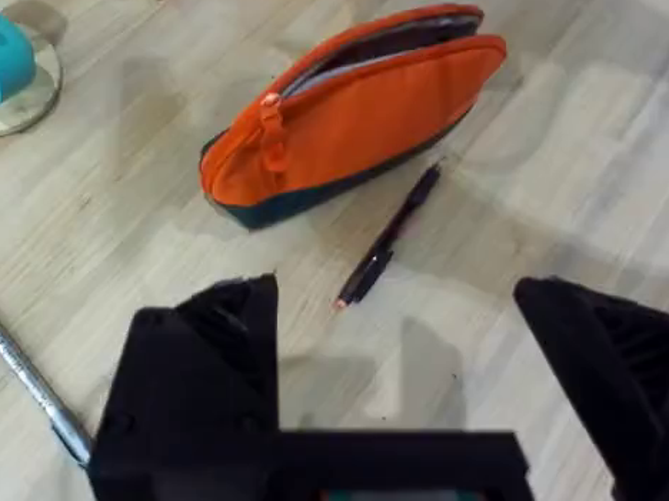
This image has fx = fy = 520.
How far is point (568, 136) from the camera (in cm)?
42.7
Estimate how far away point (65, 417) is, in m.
0.331
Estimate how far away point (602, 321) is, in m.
0.138
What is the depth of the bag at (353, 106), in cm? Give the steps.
Actual size ≈ 21.1 cm
Opposite edges: (204, 186), (487, 35)
Size in pixels = √((487 - 204)² + (186 - 35)²) = 321 px
Distance from the camera = focal length · actual size / size in pixels = 520 · 21.1 / 321 = 34.2 cm
